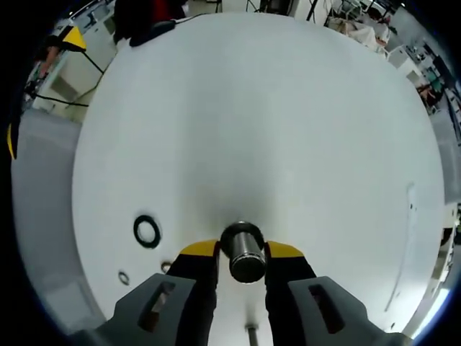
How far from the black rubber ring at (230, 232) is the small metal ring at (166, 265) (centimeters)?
7.8 cm

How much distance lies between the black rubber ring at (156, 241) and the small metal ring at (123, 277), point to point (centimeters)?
8.6 cm

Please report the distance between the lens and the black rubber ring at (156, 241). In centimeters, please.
12.7 cm

